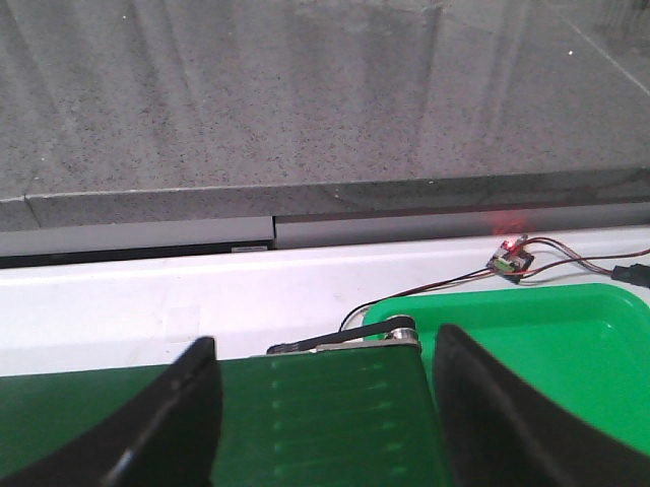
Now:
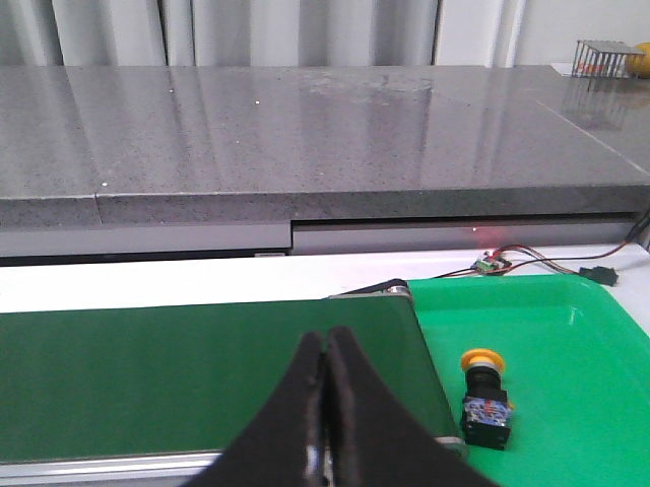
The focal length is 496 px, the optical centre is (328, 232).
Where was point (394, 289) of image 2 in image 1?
[398, 333]
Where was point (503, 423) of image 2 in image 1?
out of view
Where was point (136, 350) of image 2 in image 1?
hidden
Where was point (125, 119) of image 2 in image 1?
[67, 65]
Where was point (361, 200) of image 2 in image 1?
[357, 192]
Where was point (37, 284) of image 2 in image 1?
out of view
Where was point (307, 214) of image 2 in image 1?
[291, 209]
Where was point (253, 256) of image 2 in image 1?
[229, 251]
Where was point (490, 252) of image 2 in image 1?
[509, 242]
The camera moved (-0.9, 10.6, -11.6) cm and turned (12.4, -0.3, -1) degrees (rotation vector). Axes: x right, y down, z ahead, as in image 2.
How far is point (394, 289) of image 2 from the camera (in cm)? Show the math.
In image 1: (398, 333)
Lens distortion: small
Corrected for the turn = (398, 333) rotated by (-12.4, 0.3, 1) degrees = (403, 453)
Disparity in y = 453 - 289 = 164 px
Pixels from centre = 453 - 232 = 221 px
Depth = (focal length * move down - pixels from centre * move ahead) / disparity = (496 * 10.6 - 221 * (-11.6)) / 164 = (5257.6 - (-2563.6)) / 164 = 7821.2 / 164 = 47.7 cm
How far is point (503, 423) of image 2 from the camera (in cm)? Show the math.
In image 1: out of view, so can't triangulate
Depth: about 38.4 cm
